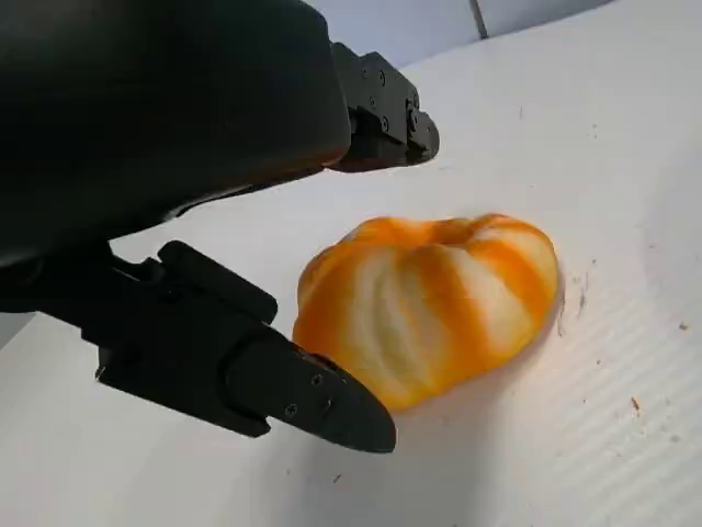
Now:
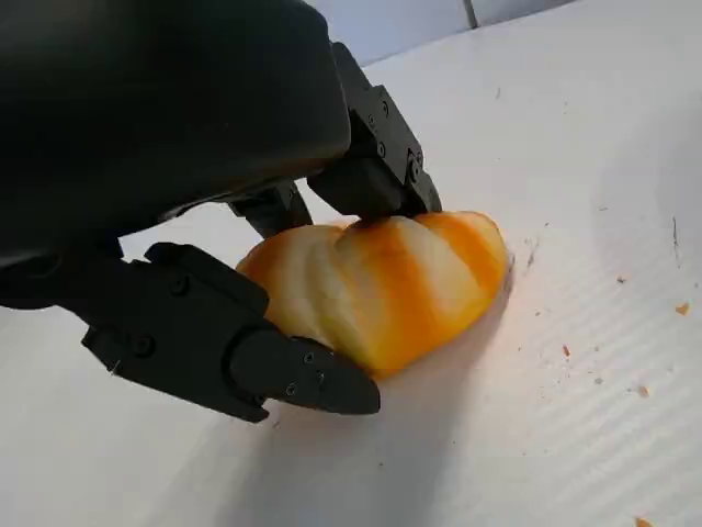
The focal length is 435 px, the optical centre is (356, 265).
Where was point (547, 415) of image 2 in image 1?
[625, 476]
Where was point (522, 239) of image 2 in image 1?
[571, 278]
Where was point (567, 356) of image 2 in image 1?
[637, 410]
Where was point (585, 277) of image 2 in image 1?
[643, 322]
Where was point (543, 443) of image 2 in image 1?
[625, 507]
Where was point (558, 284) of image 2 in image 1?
[616, 330]
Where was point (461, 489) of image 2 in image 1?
out of view
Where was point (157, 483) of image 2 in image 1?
out of view
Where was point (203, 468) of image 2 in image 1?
out of view
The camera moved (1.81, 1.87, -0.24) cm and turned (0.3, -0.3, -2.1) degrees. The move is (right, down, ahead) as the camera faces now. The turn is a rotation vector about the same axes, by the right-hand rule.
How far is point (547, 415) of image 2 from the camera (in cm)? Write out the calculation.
In image 1: (625, 476)
Lens distortion: small
Without the rotation = (625, 476) rotated by (-0.3, 0.3, 2.1) degrees = (621, 489)
Shift in x = 621 - 547 = 74 px
Pixels from centre = 621 - 356 = 265 px
Depth = (focal length × move right - pixels from centre × move ahead) / shift = (435 × 1.81 - 265 × (-0.24)) / 74 = (787.35 - (-63.6)) / 74 = 850.95 / 74 = 11.5 cm
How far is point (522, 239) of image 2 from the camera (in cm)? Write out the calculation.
In image 1: (571, 278)
Lens distortion: small
Without the rotation = (571, 278) rotated by (-0.3, 0.3, 2.1) degrees = (573, 288)
Shift in x = 573 - 522 = 51 px
Pixels from centre = 573 - 356 = 217 px
Depth = (focal length × move right - pixels from centre × move ahead) / shift = (435 × 1.81 - 217 × (-0.24)) / 51 = (787.35 - (-52.08)) / 51 = 839.43 / 51 = 16.5 cm
